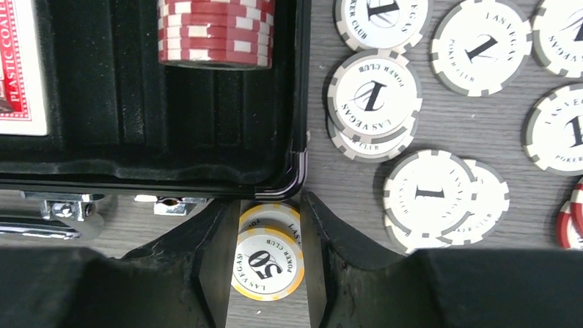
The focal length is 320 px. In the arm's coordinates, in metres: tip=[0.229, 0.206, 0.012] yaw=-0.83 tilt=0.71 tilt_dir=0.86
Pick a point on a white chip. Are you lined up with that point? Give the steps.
White chip: pixel (480, 49)
Going straight down, the gripper lands at: (267, 198)
Gap right in the image ≈ 0.088 m
Gap up in the image ≈ 0.067 m
Image right, in the arm's axes = (cos(yaw), sin(yaw)) = (cos(-0.83), sin(-0.83)) = (0.675, -0.738)
Image up, in the arm's axes = (-sin(yaw), cos(yaw)) = (0.738, 0.675)
Move = gap right × image right + gap up × image up = 0.088 × (0.675, -0.738) + 0.067 × (0.738, 0.675) = (0.109, -0.020) m
Goal = tip + move = (0.229, 0.206) + (0.109, -0.020) = (0.338, 0.186) m
Length of the move = √(0.109² + (-0.020)²) = 0.111 m
Lined up (within 0.02 m)? 0.111 ≥ 0.02, so no
